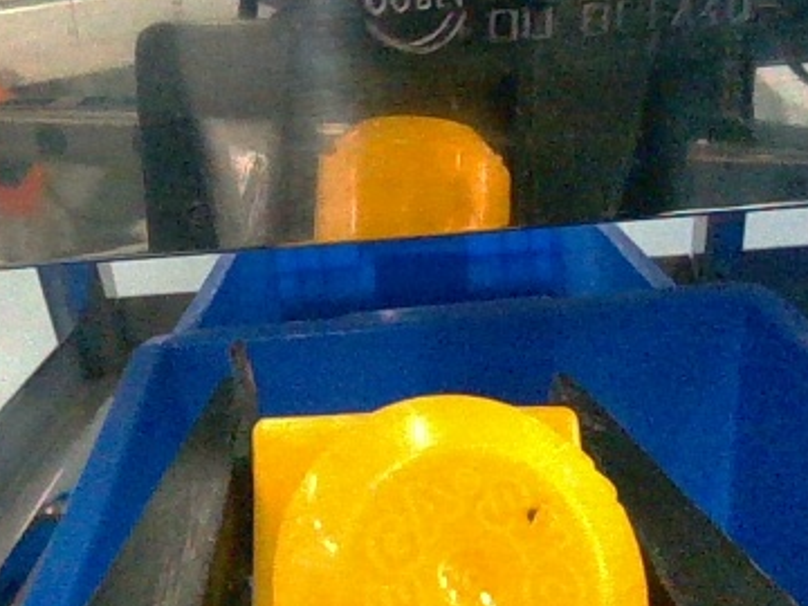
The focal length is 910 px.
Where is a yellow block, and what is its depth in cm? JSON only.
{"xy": [452, 566], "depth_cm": 6.6}
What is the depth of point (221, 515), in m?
0.07
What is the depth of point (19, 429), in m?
0.80
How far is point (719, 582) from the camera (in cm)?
6.6
